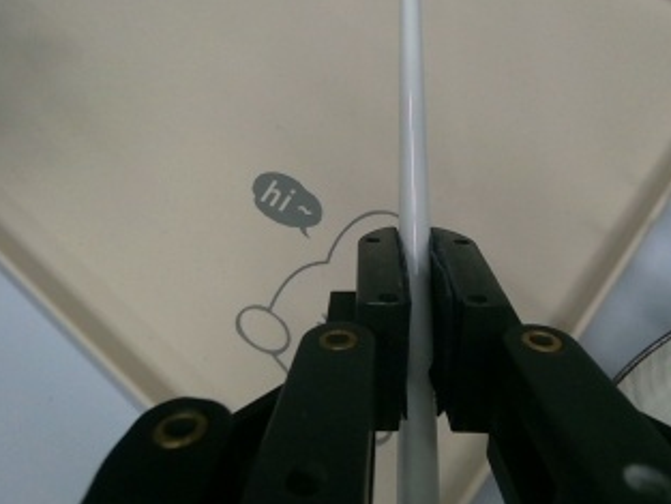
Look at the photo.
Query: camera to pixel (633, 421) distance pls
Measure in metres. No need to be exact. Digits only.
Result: 0.05
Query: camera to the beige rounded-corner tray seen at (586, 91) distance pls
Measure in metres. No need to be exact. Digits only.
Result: 0.18
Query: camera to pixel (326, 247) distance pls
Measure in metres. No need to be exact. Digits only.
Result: 0.18
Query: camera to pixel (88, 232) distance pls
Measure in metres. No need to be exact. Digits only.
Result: 0.19
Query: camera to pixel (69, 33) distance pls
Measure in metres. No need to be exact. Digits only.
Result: 0.23
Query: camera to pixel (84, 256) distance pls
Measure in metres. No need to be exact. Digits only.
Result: 0.19
